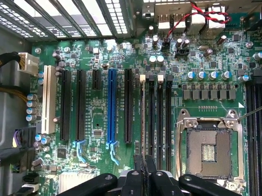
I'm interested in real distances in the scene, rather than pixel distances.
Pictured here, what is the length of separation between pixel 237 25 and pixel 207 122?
123 mm

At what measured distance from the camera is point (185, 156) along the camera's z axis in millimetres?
192

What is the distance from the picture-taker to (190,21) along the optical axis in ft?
0.586

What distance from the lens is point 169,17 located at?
0.188 m

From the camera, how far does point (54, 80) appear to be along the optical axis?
0.680 ft

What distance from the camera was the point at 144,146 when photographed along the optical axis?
19.4 centimetres

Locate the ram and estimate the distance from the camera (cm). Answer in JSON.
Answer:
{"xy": [142, 123], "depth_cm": 19.7}

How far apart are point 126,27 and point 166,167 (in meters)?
0.171

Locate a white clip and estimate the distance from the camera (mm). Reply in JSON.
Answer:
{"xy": [142, 76], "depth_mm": 186}

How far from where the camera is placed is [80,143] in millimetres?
194

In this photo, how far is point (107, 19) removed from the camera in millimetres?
165

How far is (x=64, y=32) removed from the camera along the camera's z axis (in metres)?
0.197

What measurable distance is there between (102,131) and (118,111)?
0.107 ft

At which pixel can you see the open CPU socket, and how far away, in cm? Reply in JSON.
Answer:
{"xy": [208, 151], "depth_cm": 18.9}

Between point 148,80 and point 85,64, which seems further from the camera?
point 85,64

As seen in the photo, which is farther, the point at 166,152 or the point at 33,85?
the point at 33,85

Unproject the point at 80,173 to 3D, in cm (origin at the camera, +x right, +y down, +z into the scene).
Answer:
(-6.3, 9.3, 20.1)

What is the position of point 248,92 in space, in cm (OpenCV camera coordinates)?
(13.7, -0.8, 18.5)

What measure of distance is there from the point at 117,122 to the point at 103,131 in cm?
2.1
